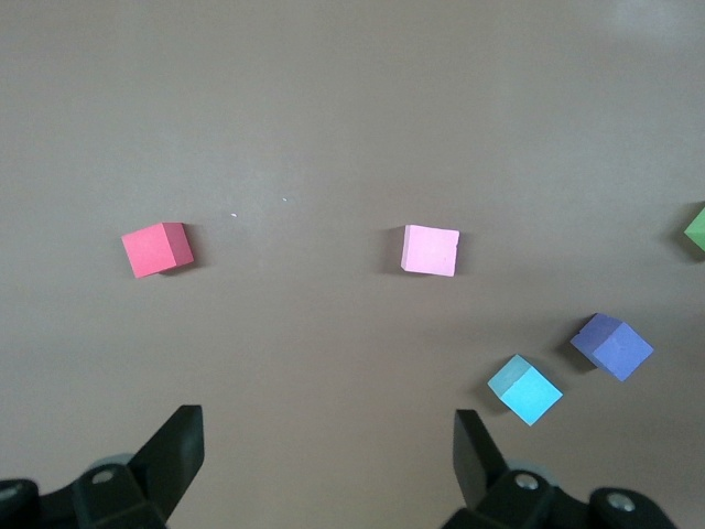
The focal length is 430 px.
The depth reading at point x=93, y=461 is 659 mm.
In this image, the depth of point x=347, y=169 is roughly 602 mm.
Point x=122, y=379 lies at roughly 644 mm from the camera.
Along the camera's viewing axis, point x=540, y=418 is 631 mm out.
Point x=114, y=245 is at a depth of 623 mm.
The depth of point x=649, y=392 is 622 mm.
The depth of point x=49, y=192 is 617 mm.
